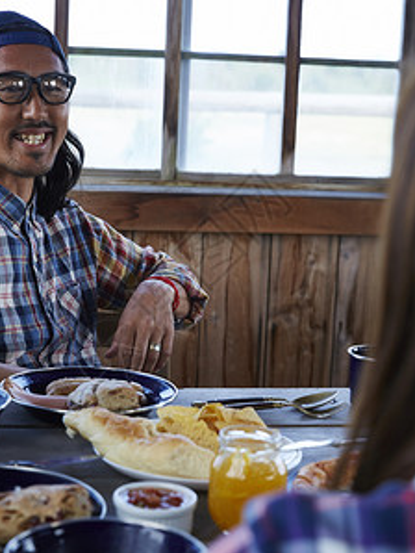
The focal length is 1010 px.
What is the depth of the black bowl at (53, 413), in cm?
185.7
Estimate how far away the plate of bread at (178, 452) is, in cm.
146.5
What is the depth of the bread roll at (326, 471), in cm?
135.5
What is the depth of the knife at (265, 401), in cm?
180.5
